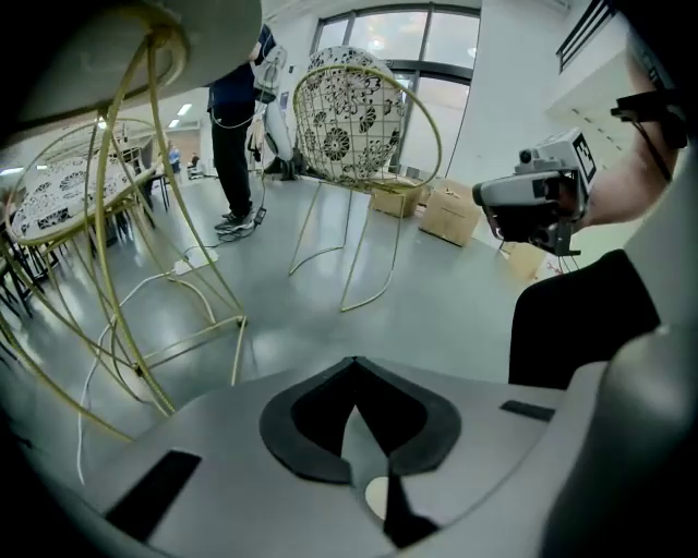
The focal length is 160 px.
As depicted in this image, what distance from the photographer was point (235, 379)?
1.130 ft

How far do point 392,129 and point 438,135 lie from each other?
0.123 m

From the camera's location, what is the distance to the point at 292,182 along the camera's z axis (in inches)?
125.29

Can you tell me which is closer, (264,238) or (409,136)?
(264,238)

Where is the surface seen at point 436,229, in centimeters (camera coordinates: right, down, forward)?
(95.4, -54.5, 168.7)

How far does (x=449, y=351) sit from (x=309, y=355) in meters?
0.510

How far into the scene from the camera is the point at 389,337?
56.7 cm

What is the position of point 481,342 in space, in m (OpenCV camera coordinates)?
(0.576, 0.288, 0.592)

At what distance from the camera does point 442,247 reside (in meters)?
1.457

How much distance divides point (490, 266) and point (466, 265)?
1.402 feet

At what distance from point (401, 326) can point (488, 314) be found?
0.589m

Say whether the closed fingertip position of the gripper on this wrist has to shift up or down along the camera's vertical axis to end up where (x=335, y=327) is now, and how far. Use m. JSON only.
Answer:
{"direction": "down", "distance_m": 0.121}

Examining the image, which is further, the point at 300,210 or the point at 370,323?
the point at 300,210

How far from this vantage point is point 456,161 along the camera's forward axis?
198.6 centimetres

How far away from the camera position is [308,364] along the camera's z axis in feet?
1.442

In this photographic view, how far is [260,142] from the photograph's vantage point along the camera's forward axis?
2828mm

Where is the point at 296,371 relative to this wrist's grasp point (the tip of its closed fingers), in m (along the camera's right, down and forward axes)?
(-0.163, 0.209, 0.306)

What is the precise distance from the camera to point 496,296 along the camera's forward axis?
93.8cm

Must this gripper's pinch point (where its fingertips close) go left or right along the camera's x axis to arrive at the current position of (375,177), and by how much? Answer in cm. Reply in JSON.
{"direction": "right", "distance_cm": 6.1}

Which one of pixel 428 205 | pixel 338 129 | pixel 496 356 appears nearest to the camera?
pixel 338 129

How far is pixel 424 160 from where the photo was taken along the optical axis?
238.6 cm

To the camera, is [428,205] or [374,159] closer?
[374,159]

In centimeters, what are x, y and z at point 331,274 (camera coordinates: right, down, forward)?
(-10.1, -2.0, 81.2)

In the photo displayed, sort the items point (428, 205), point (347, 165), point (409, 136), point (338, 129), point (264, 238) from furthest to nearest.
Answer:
point (409, 136), point (428, 205), point (264, 238), point (347, 165), point (338, 129)

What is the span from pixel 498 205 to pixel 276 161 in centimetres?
429.4

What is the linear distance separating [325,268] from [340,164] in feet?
1.693

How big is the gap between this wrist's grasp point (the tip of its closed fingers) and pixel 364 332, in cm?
48.1
